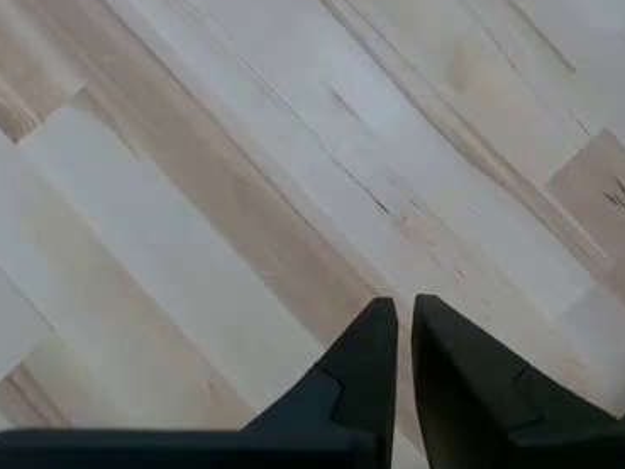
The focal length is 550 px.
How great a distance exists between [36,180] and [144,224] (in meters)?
0.06

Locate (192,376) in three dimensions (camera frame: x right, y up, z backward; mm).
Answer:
(-56, -67, -264)

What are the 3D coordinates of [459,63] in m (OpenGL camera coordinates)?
(0.073, 0.084, -0.265)

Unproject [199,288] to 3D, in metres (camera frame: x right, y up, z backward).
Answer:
(-0.053, -0.026, -0.266)

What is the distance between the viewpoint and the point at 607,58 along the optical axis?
262mm

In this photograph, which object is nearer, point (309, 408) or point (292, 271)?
point (309, 408)

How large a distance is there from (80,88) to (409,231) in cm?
17.3

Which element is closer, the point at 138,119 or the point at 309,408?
the point at 309,408

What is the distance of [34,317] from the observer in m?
0.27

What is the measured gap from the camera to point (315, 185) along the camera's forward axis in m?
0.27

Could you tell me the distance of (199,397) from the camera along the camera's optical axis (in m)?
0.26

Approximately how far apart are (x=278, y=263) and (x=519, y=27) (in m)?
0.17

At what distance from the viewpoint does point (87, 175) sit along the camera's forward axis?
271 millimetres

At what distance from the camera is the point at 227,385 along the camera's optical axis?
0.26 metres

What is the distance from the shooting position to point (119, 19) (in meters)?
0.27

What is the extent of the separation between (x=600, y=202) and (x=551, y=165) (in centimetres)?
3.0

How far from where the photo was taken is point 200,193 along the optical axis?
0.27 meters

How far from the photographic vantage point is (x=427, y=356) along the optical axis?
8.6 cm

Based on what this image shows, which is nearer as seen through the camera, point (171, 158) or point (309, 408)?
point (309, 408)

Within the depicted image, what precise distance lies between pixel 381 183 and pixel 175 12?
0.13m

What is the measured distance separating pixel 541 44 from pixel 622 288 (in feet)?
0.41
